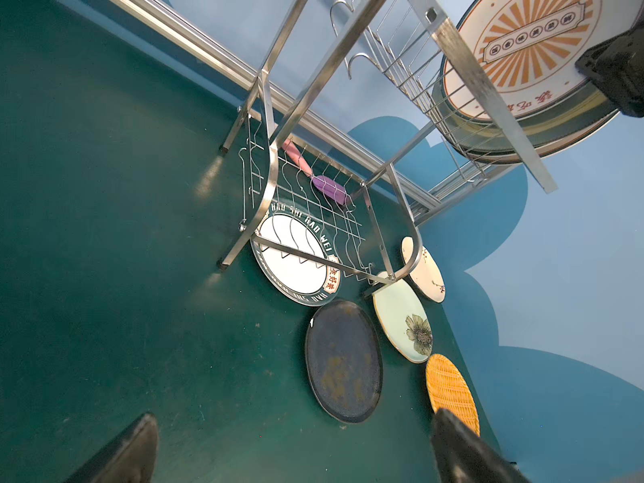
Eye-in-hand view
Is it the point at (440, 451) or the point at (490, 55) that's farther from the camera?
the point at (490, 55)
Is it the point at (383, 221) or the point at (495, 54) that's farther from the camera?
the point at (383, 221)
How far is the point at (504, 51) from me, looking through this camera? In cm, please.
around 36.5 centimeters
